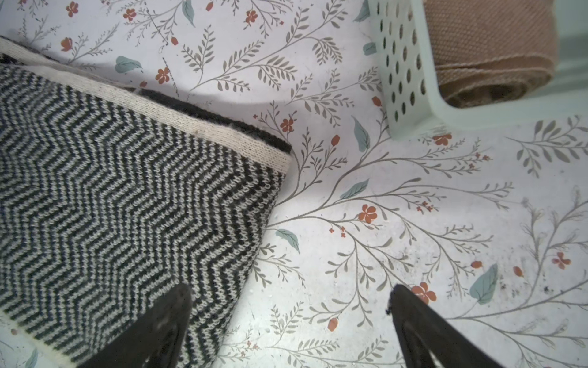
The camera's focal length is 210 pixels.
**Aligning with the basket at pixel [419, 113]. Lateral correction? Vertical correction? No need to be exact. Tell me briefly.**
Approximately 78 mm right and 66 mm up.

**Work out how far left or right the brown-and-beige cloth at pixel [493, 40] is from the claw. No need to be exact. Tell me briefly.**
110 mm right or so.

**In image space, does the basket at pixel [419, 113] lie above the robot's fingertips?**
Yes.

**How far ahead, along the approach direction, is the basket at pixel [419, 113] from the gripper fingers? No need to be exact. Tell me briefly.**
Close to 69 mm.

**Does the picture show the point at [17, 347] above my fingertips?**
No.

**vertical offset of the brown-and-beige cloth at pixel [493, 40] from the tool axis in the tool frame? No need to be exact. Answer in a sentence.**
Nudge it 102 mm up.

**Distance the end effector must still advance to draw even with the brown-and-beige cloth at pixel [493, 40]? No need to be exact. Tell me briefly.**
71 mm from the fingertips.

